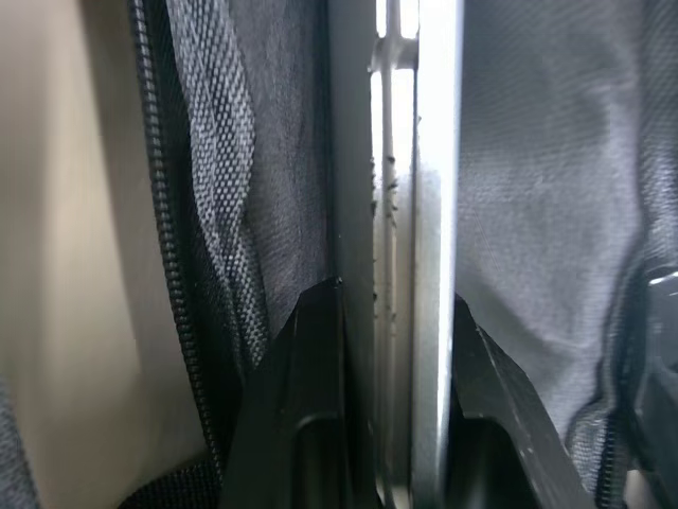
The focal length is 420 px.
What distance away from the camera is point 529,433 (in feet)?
0.188

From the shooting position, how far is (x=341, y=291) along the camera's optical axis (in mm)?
77

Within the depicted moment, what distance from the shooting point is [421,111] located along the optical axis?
0.055 meters

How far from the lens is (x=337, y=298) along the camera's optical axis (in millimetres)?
77

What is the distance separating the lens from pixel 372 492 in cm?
6.3

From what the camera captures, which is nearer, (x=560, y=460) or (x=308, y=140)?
(x=560, y=460)

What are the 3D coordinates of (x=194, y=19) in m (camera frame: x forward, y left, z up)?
(0.071, 0.025, 0.041)

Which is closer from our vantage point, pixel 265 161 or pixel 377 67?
pixel 377 67

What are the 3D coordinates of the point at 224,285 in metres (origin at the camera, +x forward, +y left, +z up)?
(0.084, 0.023, -0.006)

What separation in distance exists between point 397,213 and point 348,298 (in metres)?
0.025

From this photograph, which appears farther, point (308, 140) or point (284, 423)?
point (308, 140)

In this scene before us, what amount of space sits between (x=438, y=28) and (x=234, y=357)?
0.071 meters

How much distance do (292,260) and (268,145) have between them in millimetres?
25

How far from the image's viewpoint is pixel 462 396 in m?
0.062

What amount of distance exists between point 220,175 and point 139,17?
29 millimetres

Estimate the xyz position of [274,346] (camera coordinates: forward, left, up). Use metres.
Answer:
(0.068, 0.010, -0.015)

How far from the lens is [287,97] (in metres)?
0.084

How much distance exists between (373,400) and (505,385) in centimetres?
2.1

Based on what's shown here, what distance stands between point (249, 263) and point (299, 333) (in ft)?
0.075

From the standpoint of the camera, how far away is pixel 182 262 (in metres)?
0.081

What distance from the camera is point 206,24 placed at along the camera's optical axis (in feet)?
0.237
